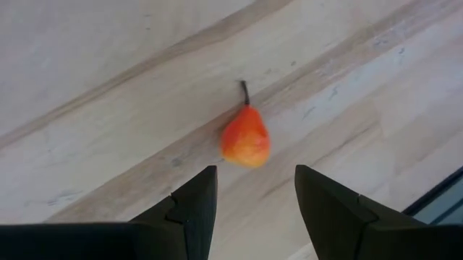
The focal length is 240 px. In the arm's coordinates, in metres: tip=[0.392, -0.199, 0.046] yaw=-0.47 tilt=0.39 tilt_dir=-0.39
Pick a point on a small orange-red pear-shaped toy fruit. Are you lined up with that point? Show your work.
Small orange-red pear-shaped toy fruit: pixel (246, 139)
Where the gripper would land: (238, 157)
Offset right in the image: about 0.005 m
Offset up in the image: about 0.010 m
Image right, in the arm's axes = (cos(yaw), sin(yaw)) = (cos(-0.47), sin(-0.47)) = (0.892, -0.453)
Image up, in the arm's axes = (-sin(yaw), cos(yaw)) = (0.453, 0.892)
Move = offset right * image right + offset up * image up = 0.005 * (0.892, -0.453) + 0.010 * (0.453, 0.892) = (0.009, 0.007) m
Goal = tip + move = (0.392, -0.199) + (0.009, 0.007) = (0.401, -0.192) m
Length of the move = sqrt(0.009^2 + 0.007^2) = 0.011 m
Lined up (within 0.02 m)? 0.011 < 0.02, so yes
